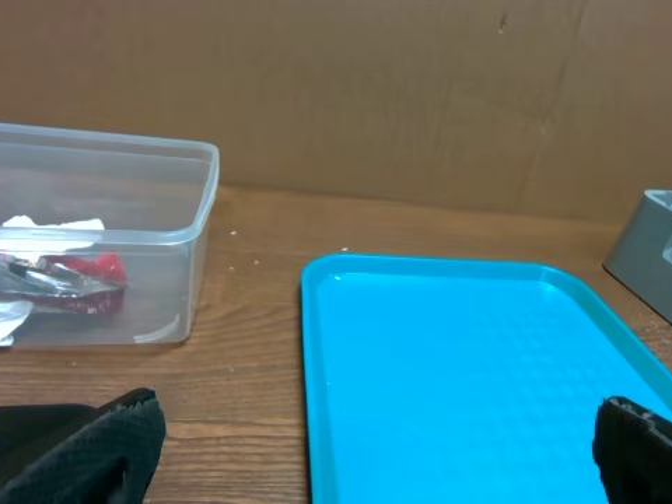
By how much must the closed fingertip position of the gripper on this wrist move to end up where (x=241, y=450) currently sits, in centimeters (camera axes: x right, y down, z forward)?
(-6.4, 8.4, 18.1)

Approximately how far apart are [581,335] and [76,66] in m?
0.607

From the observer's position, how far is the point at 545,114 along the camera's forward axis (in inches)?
22.89

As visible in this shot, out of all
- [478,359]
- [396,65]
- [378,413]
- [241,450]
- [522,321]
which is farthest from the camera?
[396,65]

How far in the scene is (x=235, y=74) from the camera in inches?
21.44

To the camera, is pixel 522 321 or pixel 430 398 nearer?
pixel 430 398

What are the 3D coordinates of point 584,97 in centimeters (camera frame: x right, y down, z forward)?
(33.0, -20.6, 57.1)

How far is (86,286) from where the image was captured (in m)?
0.305

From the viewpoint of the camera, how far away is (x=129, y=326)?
32.9 cm

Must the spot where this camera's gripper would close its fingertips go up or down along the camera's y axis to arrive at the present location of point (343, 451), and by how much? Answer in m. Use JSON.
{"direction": "down", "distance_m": 0.088}

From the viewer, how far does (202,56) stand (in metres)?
0.533

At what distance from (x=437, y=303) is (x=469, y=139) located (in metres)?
0.274

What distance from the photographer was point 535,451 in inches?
11.40

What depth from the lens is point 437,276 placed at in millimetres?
466

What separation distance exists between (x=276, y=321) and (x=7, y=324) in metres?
0.179

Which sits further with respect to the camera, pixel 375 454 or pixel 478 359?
pixel 478 359

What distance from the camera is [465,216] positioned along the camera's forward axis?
2.039 ft

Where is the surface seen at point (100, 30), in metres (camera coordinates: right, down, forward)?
(-0.253, -0.240, 0.517)

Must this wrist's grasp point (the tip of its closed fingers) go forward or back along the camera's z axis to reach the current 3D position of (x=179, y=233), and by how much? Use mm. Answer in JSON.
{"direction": "forward", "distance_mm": 196}

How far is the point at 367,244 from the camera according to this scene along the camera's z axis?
515 millimetres

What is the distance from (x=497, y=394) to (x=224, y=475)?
198 mm

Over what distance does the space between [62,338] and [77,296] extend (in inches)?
1.61

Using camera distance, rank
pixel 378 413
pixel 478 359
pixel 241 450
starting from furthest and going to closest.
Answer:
pixel 478 359, pixel 378 413, pixel 241 450

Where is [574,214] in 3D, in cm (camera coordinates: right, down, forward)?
(36.7, -5.7, 66.3)

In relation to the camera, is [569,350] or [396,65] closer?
[569,350]

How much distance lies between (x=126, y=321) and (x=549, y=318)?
365mm

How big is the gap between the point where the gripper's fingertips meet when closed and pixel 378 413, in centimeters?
22.6
